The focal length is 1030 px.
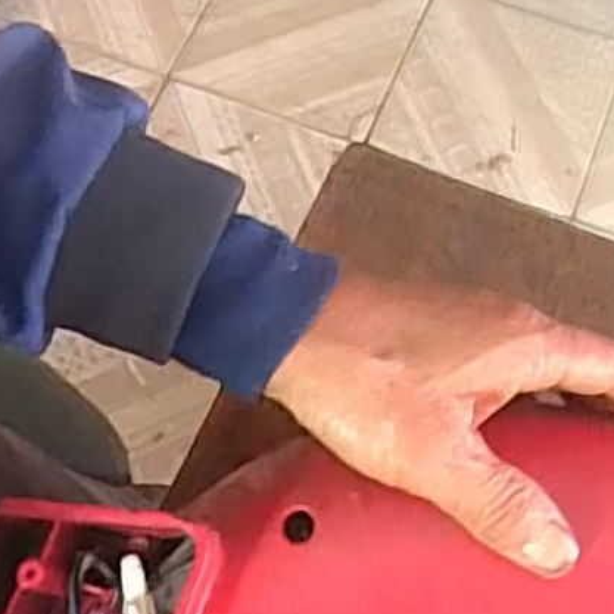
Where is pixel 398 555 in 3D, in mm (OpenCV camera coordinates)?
(31, 82, 352)

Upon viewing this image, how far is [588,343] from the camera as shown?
0.357m

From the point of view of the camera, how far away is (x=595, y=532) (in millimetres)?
351

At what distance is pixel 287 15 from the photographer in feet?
5.020

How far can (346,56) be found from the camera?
147.7 centimetres

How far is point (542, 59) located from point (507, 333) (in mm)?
1217

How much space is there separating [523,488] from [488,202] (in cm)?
20.1

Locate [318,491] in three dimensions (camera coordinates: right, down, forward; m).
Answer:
(0.005, 0.063, 0.367)

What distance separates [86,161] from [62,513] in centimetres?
11.8

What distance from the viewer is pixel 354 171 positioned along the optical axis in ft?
1.700

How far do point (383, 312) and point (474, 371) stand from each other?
35mm

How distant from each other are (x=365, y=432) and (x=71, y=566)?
120mm

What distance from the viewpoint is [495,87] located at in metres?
1.453

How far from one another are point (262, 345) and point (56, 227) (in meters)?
0.070

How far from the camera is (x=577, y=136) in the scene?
1.401 metres

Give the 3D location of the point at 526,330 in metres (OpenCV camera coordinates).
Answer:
(0.073, 0.008, 0.339)

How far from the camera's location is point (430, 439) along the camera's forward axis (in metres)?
0.323

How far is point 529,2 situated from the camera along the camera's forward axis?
1.485 metres
